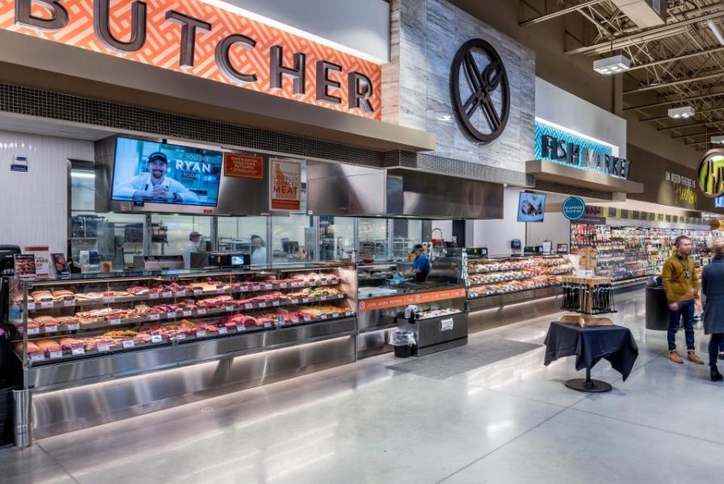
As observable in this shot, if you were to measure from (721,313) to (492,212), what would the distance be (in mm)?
4604

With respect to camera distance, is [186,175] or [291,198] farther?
[291,198]

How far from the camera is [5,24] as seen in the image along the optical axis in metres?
4.72

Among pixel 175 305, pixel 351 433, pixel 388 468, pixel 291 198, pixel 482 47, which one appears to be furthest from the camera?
pixel 482 47

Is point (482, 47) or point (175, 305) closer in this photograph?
point (175, 305)

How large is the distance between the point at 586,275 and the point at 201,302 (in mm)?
6060

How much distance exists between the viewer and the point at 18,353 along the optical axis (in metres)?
4.70

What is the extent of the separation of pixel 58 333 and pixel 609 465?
493 cm

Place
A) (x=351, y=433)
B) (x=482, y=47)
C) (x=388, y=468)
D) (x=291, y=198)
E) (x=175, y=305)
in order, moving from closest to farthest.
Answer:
(x=388, y=468) < (x=351, y=433) < (x=175, y=305) < (x=291, y=198) < (x=482, y=47)

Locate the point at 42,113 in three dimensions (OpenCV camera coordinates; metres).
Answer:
(-2.96, -1.20, 4.90)

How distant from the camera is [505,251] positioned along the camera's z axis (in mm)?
11470

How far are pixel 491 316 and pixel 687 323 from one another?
343 cm

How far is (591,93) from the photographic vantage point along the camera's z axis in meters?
13.4

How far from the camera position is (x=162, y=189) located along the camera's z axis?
575 centimetres

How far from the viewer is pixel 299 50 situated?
683cm

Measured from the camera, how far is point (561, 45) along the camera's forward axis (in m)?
12.3

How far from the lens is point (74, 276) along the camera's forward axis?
4.86m

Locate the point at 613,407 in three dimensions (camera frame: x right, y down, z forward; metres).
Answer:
(2.60, 1.71, 4.99)

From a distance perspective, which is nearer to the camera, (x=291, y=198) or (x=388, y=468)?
(x=388, y=468)

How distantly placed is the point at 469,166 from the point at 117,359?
6.20 metres

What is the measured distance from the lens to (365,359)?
23.2ft

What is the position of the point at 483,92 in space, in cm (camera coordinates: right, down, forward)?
(226, -275, 900)

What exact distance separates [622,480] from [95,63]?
5326mm
